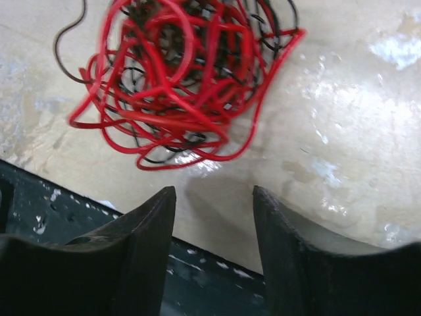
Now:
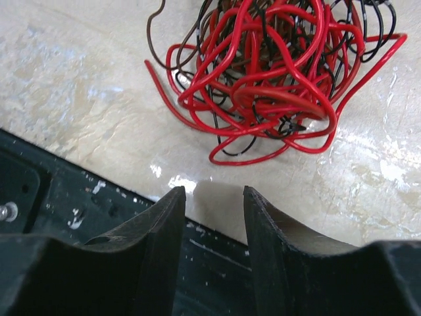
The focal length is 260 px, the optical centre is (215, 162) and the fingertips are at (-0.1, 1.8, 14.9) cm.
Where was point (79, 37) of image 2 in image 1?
[19, 48]
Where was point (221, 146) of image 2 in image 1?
[143, 155]
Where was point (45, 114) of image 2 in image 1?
[1, 128]
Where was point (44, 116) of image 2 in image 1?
[0, 129]
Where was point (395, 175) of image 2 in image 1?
[326, 171]
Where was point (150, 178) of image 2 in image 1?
[99, 184]
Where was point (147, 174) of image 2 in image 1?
[95, 181]
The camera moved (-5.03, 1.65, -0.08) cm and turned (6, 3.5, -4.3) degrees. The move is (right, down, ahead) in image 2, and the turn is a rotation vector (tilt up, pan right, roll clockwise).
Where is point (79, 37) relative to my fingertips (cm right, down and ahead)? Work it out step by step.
Same point in image 1: (19, 48)
Lens distortion: small
With the camera's turn undone = (19, 48) rotated by (-6, -3.5, 4.3) degrees = (11, 60)
Shift in x = 11 − 79 = -68 px
Pixels from centre = 11 − 215 = -204 px
Depth = (focal length × move right − pixels from centre × move ahead) / shift = (260 × (-5.03) − (-204) × (-0.08)) / (-68) = (-1307.8 − 16.32) / (-68) = -1324.12 / (-68) = 19.5 cm
Right of the camera ≈ -10.3 cm
Down from the camera ≈ -9.6 cm
Offset = (right, down, depth) − fingertips = (-10.3, -9.6, 19.5) − (-0.1, 1.8, 14.9) = (-10.2, -11.4, 4.6) cm
Between the fingers? no
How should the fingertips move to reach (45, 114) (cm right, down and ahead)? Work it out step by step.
Same point in image 1: (1, 128)
Lens distortion: small
With the camera's turn undone = (1, 128) rotated by (-6, -3.5, 4.3) degrees = (-22, 137)
Shift in x = -22 − 45 = -67 px
Pixels from centre = -22 − 215 = -237 px
Depth = (focal length × move right − pixels from centre × move ahead) / shift = (260 × (-5.03) − (-237) × (-0.08)) / (-67) = (-1307.8 − 18.96) / (-67) = -1326.76 / (-67) = 19.8 cm
Right of the camera ≈ -13.1 cm
Down from the camera ≈ -3.7 cm
Offset = (right, down, depth) − fingertips = (-13.1, -3.7, 19.8) − (-0.1, 1.8, 14.9) = (-13.0, -5.5, 4.9) cm
Between the fingers? no
